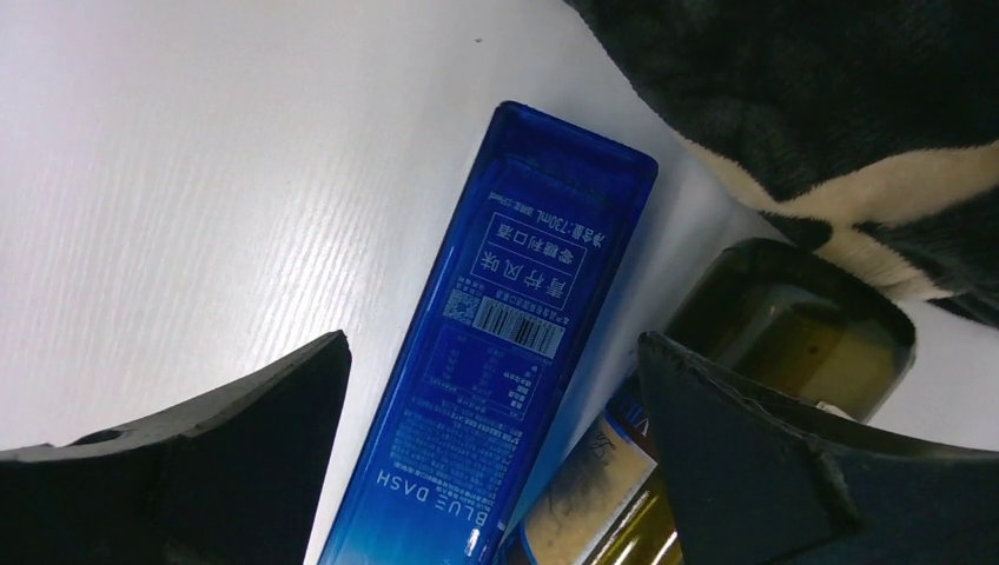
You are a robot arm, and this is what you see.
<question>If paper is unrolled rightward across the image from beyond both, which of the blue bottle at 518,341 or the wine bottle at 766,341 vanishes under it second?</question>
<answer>the wine bottle</answer>
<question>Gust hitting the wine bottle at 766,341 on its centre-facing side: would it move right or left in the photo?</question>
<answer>right</answer>
